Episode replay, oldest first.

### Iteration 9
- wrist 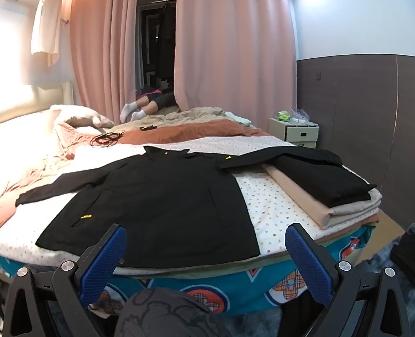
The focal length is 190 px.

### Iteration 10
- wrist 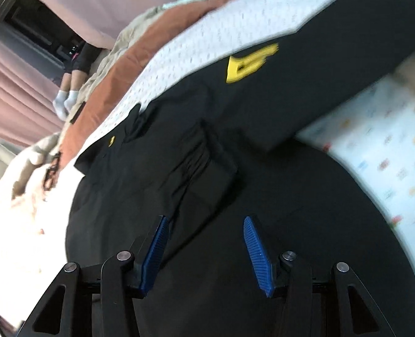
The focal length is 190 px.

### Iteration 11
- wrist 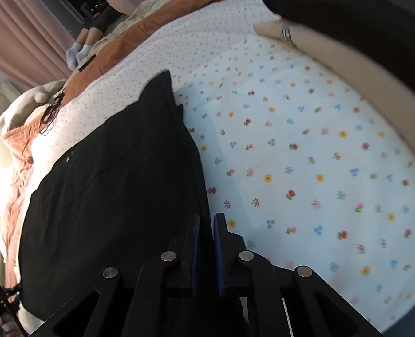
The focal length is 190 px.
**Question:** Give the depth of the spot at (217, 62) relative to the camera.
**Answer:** 10.4 inches

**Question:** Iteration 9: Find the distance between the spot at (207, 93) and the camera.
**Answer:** 72.1 inches

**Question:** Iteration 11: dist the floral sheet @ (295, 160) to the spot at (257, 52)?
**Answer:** 7.4 inches

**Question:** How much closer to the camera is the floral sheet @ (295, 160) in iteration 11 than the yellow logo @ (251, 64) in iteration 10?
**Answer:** 3.4 inches

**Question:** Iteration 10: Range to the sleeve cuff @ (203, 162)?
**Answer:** 8.0 inches

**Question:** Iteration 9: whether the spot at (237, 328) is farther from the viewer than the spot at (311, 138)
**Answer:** No

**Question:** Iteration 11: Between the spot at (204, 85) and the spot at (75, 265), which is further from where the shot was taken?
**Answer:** The spot at (204, 85)

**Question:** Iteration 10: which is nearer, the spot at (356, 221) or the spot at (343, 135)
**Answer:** The spot at (356, 221)

